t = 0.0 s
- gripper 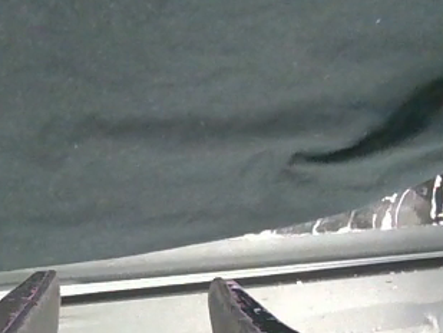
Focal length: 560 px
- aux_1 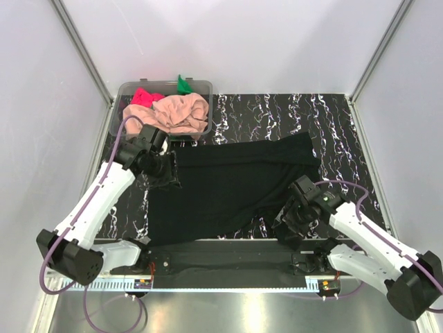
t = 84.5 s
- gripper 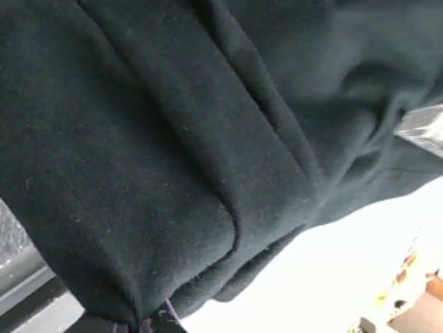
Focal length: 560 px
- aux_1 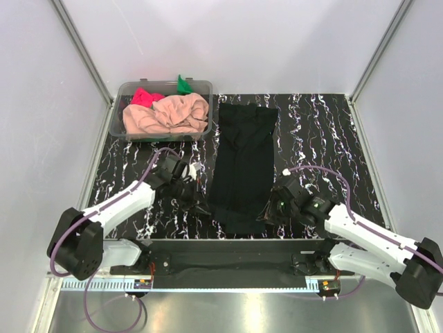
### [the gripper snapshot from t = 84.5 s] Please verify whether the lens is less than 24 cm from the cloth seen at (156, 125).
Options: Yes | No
Yes

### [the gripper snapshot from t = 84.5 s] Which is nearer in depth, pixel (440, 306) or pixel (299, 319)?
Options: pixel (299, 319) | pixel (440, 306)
pixel (299, 319)

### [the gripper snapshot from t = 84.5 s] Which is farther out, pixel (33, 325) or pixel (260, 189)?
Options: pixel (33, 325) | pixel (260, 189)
pixel (33, 325)

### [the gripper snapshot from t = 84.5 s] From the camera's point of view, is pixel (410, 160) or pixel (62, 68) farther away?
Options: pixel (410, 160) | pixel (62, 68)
pixel (410, 160)

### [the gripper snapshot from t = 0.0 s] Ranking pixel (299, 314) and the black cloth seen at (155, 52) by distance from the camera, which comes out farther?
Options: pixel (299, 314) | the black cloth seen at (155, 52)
pixel (299, 314)

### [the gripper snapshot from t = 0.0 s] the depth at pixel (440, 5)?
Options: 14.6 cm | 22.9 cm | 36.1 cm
36.1 cm

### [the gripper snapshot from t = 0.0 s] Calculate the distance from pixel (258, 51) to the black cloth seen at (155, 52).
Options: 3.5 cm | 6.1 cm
6.1 cm

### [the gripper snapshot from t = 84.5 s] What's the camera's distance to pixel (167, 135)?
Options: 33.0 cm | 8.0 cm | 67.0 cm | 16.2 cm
16.2 cm

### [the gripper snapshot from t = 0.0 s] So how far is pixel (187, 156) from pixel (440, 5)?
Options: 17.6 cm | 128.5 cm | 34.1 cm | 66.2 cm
17.6 cm

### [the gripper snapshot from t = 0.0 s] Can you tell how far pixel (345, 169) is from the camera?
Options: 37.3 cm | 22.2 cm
37.3 cm

